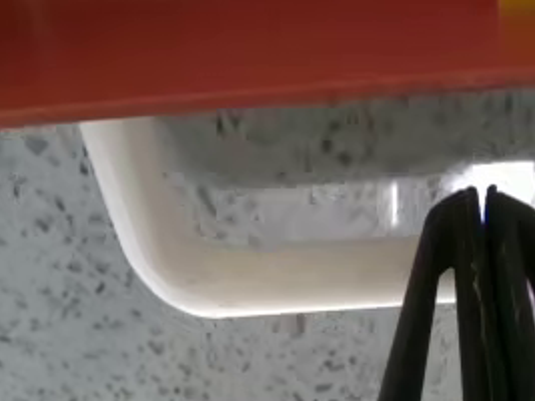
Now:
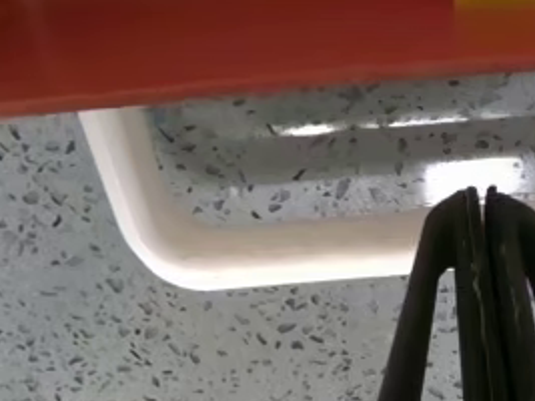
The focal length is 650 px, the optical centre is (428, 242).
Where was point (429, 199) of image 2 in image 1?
hidden
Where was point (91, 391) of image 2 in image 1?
out of view
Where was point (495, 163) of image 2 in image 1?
out of view
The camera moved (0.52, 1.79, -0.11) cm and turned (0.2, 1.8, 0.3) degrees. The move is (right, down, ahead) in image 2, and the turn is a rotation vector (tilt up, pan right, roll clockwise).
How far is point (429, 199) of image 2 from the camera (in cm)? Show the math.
Same point in image 1: hidden, so can't triangulate
Depth by eye ≈ 16.8 cm
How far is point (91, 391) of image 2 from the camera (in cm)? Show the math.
Same point in image 1: out of view, so can't triangulate
Depth by eye ≈ 19.1 cm
